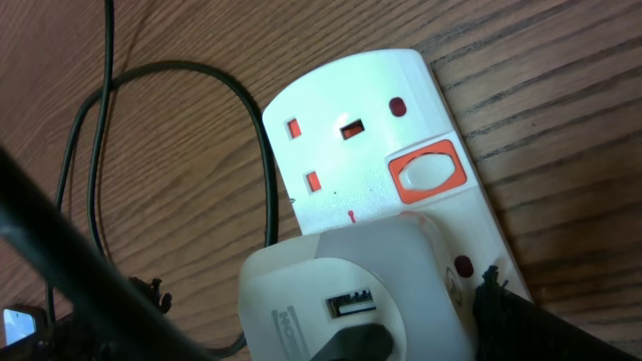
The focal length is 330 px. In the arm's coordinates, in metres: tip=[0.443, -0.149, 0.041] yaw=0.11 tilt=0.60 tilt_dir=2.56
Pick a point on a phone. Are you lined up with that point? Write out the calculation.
Phone: pixel (23, 317)
Where the gripper would land if lowered vertically: (317, 298)
Error right in the image ≈ -0.335 m
Error up in the image ≈ -0.107 m
Image right, in the arm's axes = (cos(yaw), sin(yaw)) = (cos(0.11), sin(0.11)) = (0.994, 0.110)
Image up, in the arm's axes = (-sin(yaw), cos(yaw)) = (-0.110, 0.994)
Move = error right × image right + error up × image up = -0.335 × (0.994, 0.110) + (-0.107) × (-0.110, 0.994) = (-0.321, -0.143) m
New position = tip + move = (0.443, -0.149) + (-0.321, -0.143) = (0.122, -0.292) m
Length of the move = √((-0.321)² + (-0.143)²) = 0.351 m
Lined up (within 0.02 m)? 0.351 ≥ 0.02, so no
